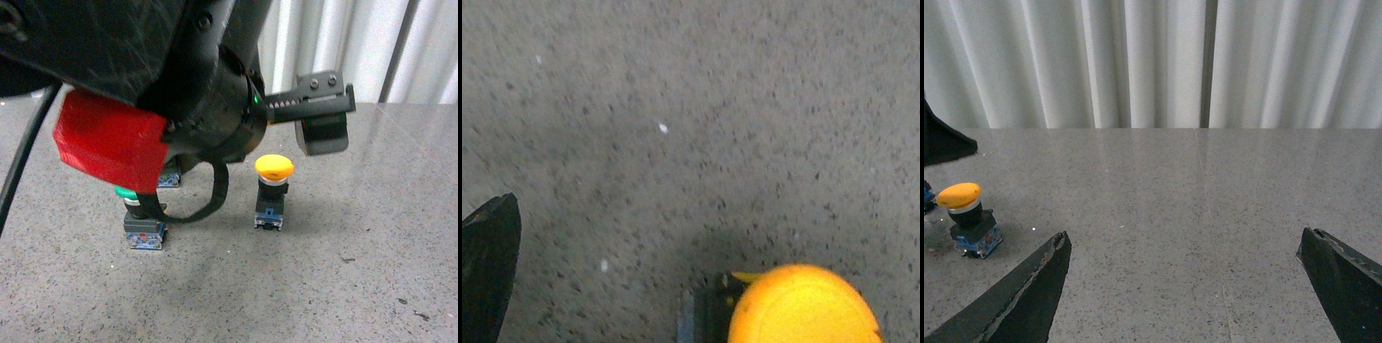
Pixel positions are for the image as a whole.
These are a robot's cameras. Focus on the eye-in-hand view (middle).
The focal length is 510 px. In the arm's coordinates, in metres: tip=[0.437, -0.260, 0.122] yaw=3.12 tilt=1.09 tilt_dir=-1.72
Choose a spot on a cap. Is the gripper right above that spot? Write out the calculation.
Cap: at (805, 336)
Going straight down, the gripper lands at: (631, 290)
Gap right in the image ≈ 0.019 m
Gap up in the image ≈ -0.023 m
Image right, in the arm's axes = (cos(yaw), sin(yaw)) = (cos(3.12), sin(3.12)) = (-1.000, 0.022)
Image up, in the arm's axes = (-sin(yaw), cos(yaw)) = (-0.022, -1.000)
Move = gap right * image right + gap up * image up = 0.019 * (-1.000, 0.022) + (-0.023) * (-0.022, -1.000) = (-0.018, 0.023) m
Target = tip + move = (0.437, -0.260) + (-0.018, 0.023) = (0.419, -0.237) m
Length of the move = sqrt((-0.018)^2 + 0.023^2) = 0.029 m
Lined up (within 0.02 m)? 0.029 >= 0.02, so no
